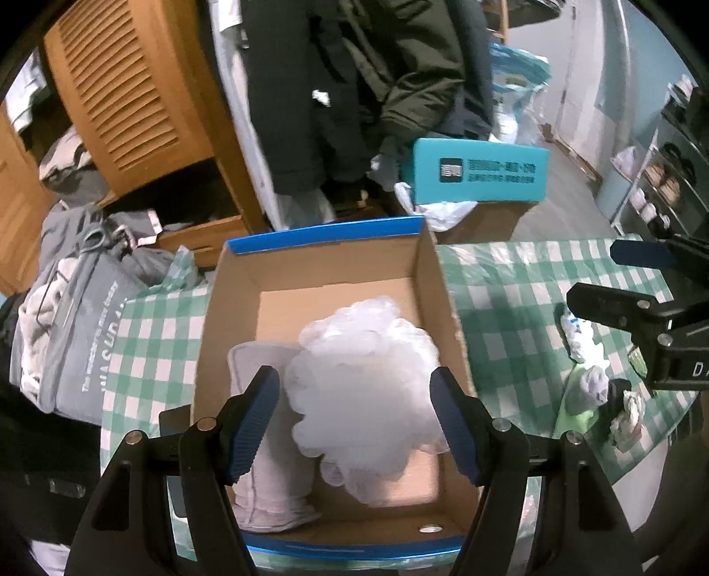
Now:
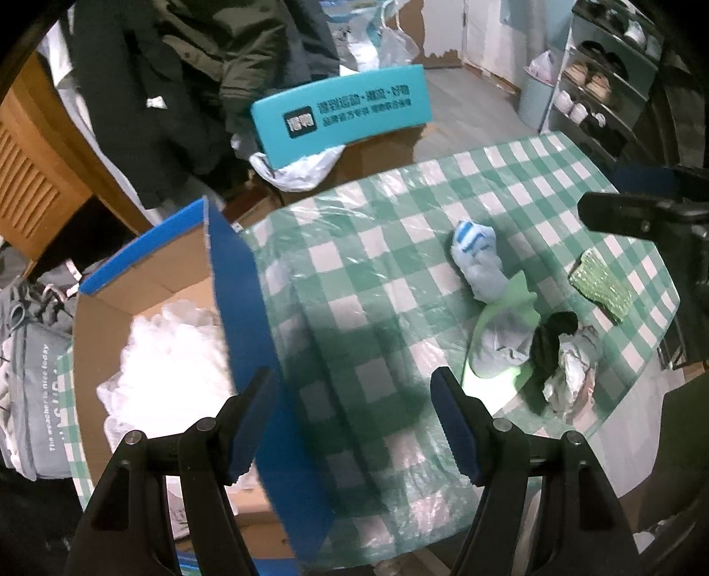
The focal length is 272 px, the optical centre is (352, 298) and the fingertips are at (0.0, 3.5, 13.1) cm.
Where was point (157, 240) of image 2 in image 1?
[349, 233]
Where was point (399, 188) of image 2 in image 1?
[532, 257]
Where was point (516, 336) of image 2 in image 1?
[600, 386]
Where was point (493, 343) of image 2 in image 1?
[586, 387]
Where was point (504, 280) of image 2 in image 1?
[592, 348]
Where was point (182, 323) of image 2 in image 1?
[398, 319]
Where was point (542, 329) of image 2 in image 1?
[613, 385]
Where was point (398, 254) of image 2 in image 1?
[528, 310]
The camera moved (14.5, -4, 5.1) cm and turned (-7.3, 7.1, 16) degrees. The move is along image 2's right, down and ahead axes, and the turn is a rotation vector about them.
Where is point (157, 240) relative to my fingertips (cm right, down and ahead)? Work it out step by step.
In image 1: (349, 233)
Lens distortion: too large to triangulate
Estimated depth ~ 21.9 cm
Right of the camera ~ -19.9 cm
Down from the camera ~ -5.9 cm
Offset = (right, down, depth) - fingertips = (-19.9, -5.9, 21.9) - (0.0, 3.5, 13.1) = (-19.9, -9.4, 8.8) cm
Is that point where the fingertips would close? no
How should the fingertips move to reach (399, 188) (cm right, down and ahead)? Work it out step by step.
In image 1: (532, 257)
Lens distortion: too large to triangulate
Estimated depth ~ 32.3 cm
Right of the camera ~ 6.0 cm
Down from the camera ~ -14.1 cm
Offset = (right, down, depth) - fingertips = (6.0, -14.1, 32.3) - (0.0, 3.5, 13.1) = (6.0, -17.6, 19.2) cm
Is that point where the fingertips would close? no
